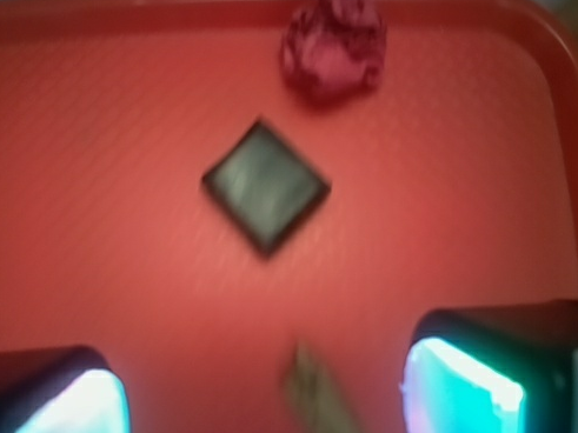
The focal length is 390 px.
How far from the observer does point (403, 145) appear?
0.206m

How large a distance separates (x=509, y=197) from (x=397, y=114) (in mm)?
73

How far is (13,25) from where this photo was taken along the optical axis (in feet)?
0.671

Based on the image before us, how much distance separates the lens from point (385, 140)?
0.206m

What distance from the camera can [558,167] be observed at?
209 mm

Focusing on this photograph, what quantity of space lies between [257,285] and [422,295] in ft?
0.266

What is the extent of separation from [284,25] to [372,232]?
0.403ft

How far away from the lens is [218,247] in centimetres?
19.1

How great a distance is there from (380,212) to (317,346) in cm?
7.4

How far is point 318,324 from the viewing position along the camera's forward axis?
0.611 ft

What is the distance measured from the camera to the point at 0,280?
18.1cm

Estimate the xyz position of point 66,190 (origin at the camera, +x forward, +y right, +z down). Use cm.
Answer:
(19.2, -11.4, -1.4)

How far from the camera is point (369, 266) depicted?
0.633 feet

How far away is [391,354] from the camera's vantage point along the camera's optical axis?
18.5 centimetres

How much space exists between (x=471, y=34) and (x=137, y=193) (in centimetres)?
20.5

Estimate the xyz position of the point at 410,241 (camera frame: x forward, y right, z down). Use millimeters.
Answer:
(196, 61, 13)

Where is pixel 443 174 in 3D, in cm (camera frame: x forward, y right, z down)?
(20.4, 8.0, -2.2)

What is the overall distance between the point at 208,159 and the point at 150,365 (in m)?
0.106
